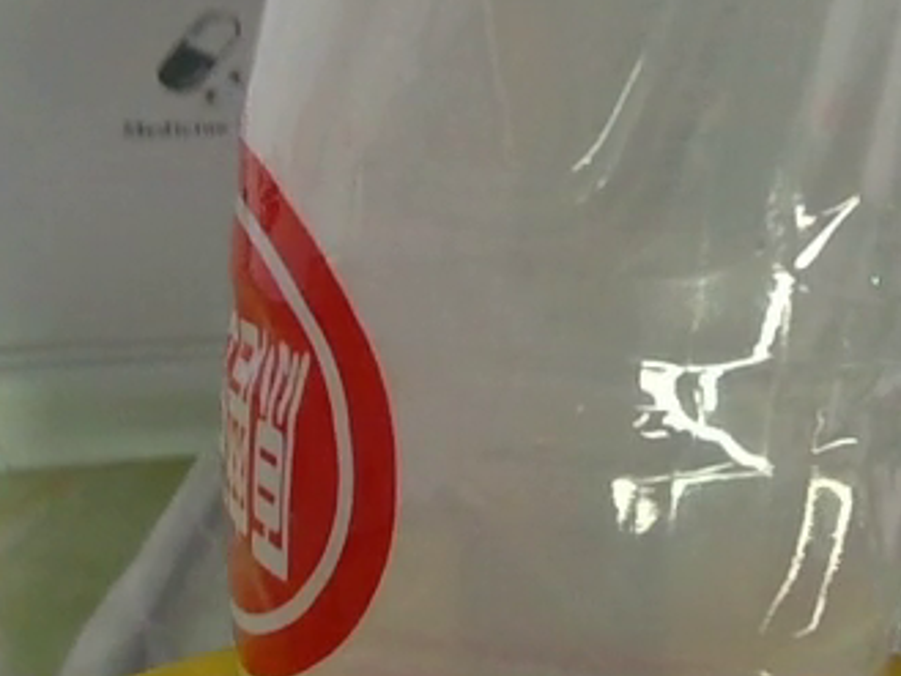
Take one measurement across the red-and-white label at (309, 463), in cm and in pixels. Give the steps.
True size ~ 2.9 cm
Edges: (302, 226), (316, 664)
Apparent size = sqrt((316 - 302)**2 + (664 - 226)**2) = 438 px
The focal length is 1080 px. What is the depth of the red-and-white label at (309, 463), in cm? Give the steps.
Distance from the camera = focal length * true size / apparent size = 1080 * 2.9 / 438 = 7.2 cm
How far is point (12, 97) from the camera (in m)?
0.367
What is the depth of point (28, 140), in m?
0.362
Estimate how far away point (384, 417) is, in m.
0.068
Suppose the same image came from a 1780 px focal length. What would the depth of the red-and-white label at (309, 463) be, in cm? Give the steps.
Distance from the camera = focal length * true size / apparent size = 1780 * 2.9 / 438 = 11.8 cm
